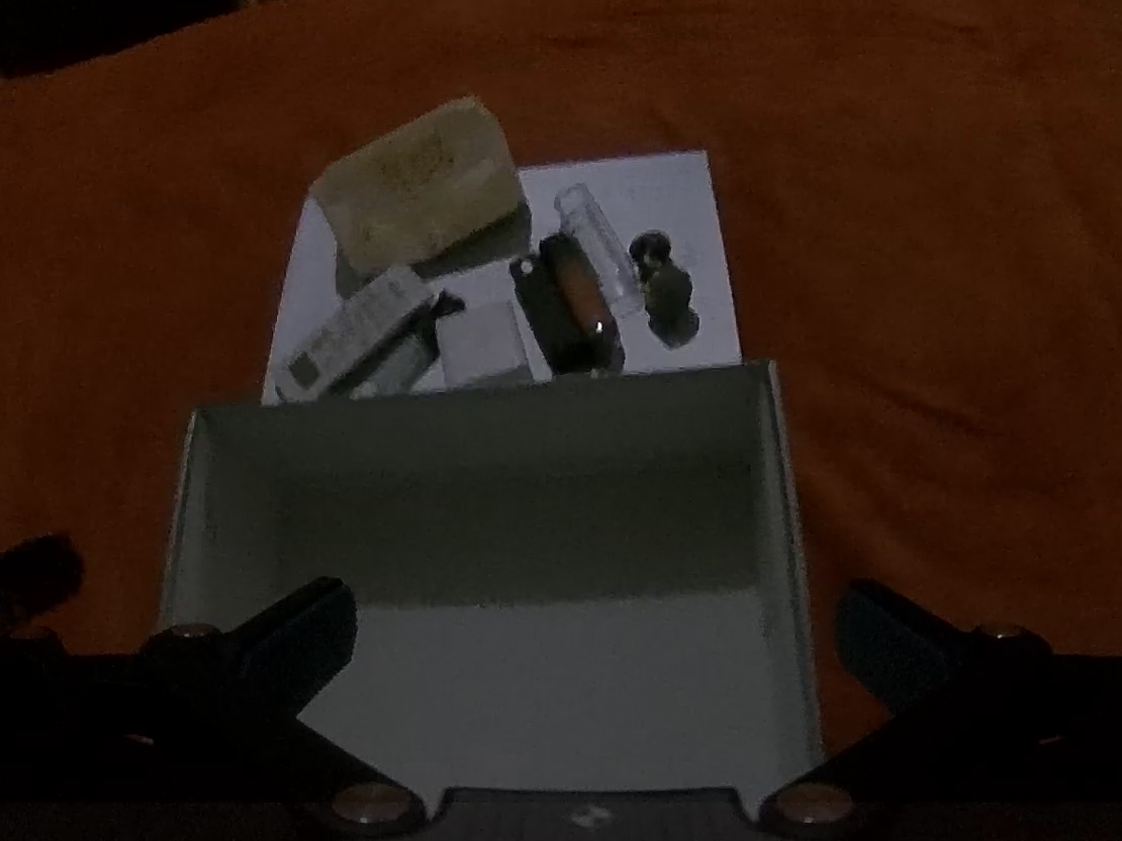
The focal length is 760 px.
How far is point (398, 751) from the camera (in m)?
0.436
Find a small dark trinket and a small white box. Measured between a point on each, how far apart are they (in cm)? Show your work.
Small dark trinket: pixel (665, 279), depth ≈ 51.1 cm
Small white box: pixel (483, 345), depth ≈ 50.8 cm
Offset in the image plane ≈ 13.1 cm
Depth offset = 51.1 - 50.8 = 0.3 cm
Straight-line distance = √(offset in the image plane² + depth offset²) = √(13.1² + 0.3²) = 13.1 cm
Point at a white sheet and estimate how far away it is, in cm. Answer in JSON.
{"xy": [700, 203], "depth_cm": 57.4}
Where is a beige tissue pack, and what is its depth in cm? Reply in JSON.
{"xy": [423, 208], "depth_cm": 55.5}
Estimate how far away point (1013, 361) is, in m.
0.519
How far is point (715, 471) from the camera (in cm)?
49.7
